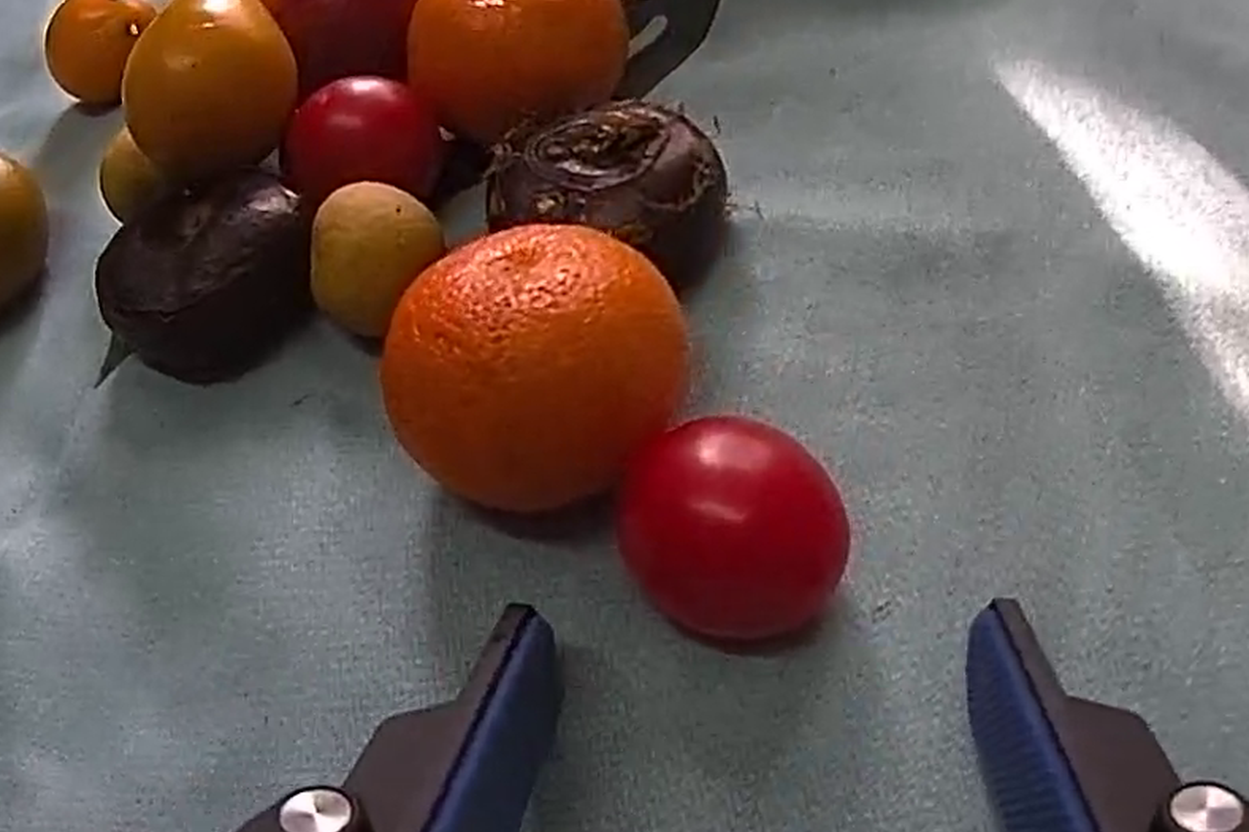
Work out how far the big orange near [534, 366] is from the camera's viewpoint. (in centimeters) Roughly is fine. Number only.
12
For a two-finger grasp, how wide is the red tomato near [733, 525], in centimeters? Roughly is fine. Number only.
3
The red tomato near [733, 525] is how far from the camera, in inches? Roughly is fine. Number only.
5
